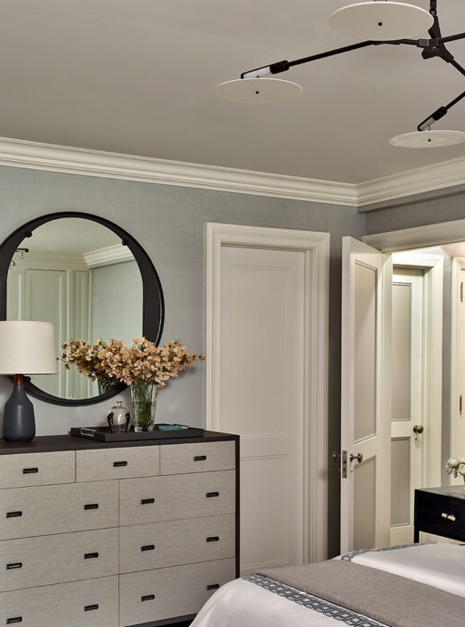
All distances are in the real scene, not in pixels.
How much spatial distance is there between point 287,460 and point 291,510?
324mm

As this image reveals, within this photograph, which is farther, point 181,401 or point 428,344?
point 428,344

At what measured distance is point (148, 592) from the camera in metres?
4.12

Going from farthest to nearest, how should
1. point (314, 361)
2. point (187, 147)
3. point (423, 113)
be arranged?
point (314, 361), point (187, 147), point (423, 113)

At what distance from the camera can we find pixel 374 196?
5209 millimetres

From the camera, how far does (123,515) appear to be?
161 inches

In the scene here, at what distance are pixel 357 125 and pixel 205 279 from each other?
1410 mm

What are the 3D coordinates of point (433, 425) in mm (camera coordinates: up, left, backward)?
(-829, -1490, -6157)

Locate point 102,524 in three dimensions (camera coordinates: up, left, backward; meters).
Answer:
(-1.01, 0.62, -4.01)

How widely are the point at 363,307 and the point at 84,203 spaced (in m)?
1.72

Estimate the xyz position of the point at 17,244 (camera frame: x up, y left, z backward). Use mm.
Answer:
(350, 1090, -4345)

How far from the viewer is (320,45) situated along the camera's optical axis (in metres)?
2.89

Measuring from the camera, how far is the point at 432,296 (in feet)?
20.2

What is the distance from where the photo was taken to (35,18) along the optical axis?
2.71 m

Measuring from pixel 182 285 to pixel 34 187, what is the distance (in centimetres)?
97

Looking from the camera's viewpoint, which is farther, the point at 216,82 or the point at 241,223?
the point at 241,223

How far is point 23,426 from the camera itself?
403cm

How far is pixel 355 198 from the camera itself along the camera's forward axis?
211 inches

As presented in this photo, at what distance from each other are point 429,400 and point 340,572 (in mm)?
3398

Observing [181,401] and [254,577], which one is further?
[181,401]

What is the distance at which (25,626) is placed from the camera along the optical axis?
377 cm

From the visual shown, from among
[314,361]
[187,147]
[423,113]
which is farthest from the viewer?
[314,361]

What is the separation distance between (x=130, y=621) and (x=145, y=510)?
529mm
